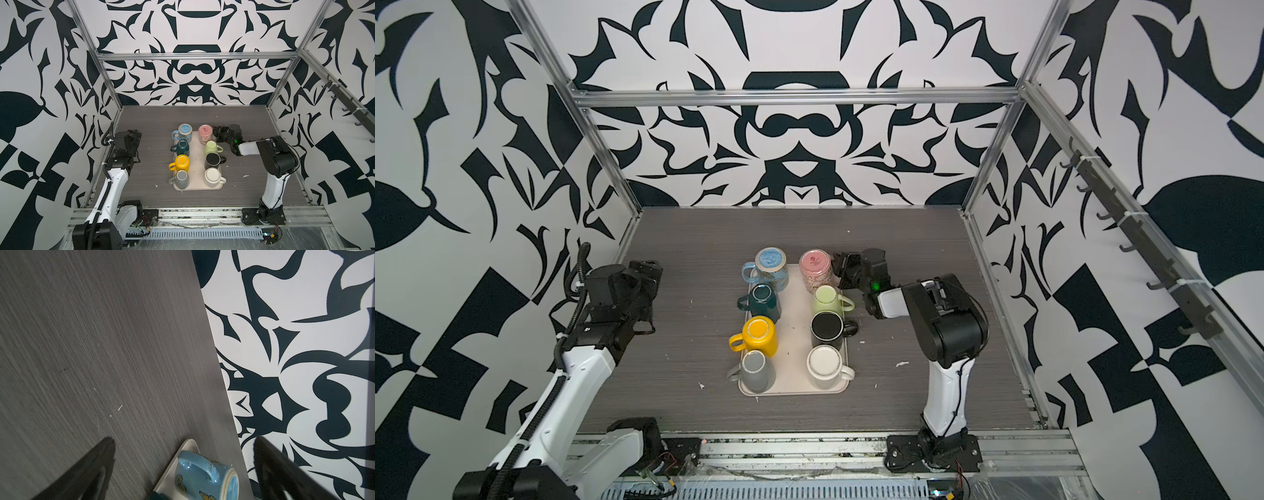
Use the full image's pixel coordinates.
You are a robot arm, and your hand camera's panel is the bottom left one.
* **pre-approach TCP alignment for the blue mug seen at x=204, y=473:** Right by 1.8 inches; down by 9.4 inches.
